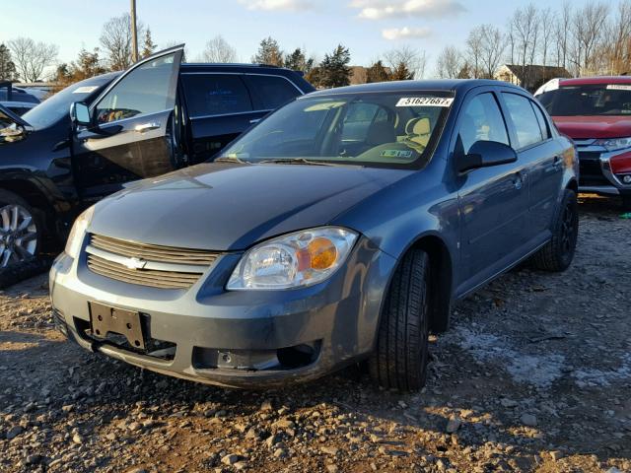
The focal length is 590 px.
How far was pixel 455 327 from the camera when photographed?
3.74 meters

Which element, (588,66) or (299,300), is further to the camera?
(588,66)

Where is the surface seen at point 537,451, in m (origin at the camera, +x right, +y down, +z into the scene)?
(0.92, 0.89, 2.43)

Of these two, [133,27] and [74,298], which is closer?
[74,298]

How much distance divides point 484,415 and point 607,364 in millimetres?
994

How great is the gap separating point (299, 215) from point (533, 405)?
1450mm

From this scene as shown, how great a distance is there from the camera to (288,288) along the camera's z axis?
7.61 feet

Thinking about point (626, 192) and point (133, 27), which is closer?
point (626, 192)

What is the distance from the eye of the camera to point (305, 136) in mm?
3746

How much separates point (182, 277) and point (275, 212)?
48cm

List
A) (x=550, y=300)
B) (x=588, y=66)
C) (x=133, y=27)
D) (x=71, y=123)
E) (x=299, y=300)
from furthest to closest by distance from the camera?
(x=588, y=66), (x=133, y=27), (x=71, y=123), (x=550, y=300), (x=299, y=300)

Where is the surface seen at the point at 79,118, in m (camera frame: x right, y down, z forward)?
(-1.90, -0.95, 4.76)

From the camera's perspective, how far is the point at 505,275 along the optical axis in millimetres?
4930

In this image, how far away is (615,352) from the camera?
3383 millimetres

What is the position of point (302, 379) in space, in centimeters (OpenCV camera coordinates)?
(-5, 58, 239)

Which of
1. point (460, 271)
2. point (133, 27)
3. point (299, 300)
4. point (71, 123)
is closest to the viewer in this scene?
point (299, 300)

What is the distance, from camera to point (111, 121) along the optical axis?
17.0 ft

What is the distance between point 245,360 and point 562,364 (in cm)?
188

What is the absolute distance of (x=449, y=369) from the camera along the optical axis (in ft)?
10.4

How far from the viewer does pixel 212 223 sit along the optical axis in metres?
2.50

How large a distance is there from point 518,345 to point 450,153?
1.23 m

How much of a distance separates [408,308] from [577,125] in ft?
19.9

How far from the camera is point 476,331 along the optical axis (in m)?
3.70
